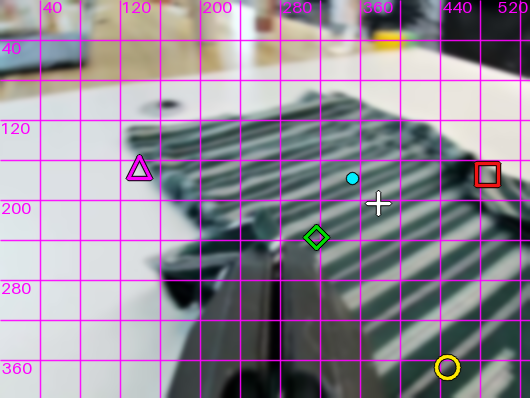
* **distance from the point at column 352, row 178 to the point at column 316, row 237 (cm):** 8.6
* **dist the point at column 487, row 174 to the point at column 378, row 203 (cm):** 10.3
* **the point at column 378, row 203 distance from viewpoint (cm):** 22.2
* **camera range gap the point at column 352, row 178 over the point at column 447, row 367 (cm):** 12.0
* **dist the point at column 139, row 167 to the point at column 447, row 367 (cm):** 26.9
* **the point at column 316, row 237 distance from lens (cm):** 19.1
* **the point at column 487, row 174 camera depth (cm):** 23.6
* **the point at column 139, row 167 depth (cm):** 25.8
